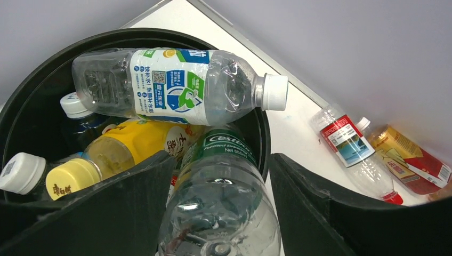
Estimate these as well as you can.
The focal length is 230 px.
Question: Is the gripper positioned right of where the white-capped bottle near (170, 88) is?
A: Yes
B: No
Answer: A

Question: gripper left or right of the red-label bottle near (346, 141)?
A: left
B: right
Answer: A

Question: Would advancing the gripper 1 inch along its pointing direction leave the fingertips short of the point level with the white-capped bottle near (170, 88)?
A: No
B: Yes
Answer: B

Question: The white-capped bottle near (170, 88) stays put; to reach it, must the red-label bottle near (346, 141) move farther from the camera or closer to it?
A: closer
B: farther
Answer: A

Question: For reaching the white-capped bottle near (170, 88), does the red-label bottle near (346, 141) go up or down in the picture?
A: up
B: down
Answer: A

